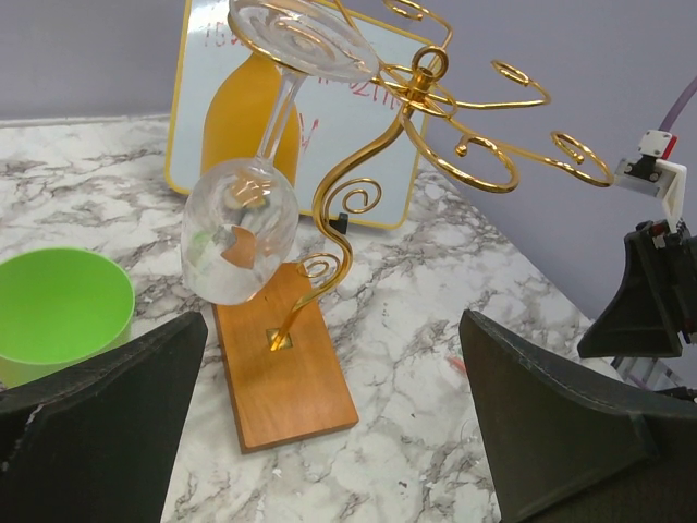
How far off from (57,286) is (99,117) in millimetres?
428

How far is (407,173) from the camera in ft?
2.13

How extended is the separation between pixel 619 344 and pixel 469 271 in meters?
0.36

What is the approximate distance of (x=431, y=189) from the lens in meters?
0.84

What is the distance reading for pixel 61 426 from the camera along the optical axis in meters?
0.07

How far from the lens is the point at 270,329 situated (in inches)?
18.39

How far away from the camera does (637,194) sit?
696 mm

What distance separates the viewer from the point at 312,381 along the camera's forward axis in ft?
1.46

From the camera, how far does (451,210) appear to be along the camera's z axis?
0.82 meters

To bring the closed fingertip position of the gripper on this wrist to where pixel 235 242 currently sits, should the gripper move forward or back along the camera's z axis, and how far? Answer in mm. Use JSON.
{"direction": "forward", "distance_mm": 91}

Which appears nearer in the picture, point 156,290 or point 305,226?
point 156,290

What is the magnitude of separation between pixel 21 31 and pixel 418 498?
26.59 inches

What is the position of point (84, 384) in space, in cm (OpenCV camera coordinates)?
(-5.4, 2.4, 8.5)

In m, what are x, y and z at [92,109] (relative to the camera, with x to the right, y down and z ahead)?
(-0.369, -0.223, 0.599)

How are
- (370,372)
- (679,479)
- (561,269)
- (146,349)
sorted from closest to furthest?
(679,479) → (146,349) → (370,372) → (561,269)

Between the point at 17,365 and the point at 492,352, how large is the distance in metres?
0.24

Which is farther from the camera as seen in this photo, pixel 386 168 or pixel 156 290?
pixel 386 168

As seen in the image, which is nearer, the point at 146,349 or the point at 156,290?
the point at 146,349

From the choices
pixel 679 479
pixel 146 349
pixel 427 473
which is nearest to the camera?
pixel 679 479

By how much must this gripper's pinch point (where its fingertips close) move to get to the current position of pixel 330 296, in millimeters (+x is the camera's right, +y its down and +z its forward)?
(-22, 21, 410)

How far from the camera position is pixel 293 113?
0.33 metres

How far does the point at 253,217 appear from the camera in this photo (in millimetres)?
242

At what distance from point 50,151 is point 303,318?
1.258 ft

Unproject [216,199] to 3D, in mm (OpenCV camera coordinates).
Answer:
(-76, -37, 237)

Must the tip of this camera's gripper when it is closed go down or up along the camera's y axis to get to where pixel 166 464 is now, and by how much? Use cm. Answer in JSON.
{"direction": "down", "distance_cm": 3.6}

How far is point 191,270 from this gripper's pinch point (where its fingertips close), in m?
0.15

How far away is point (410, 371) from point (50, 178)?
1.622 feet
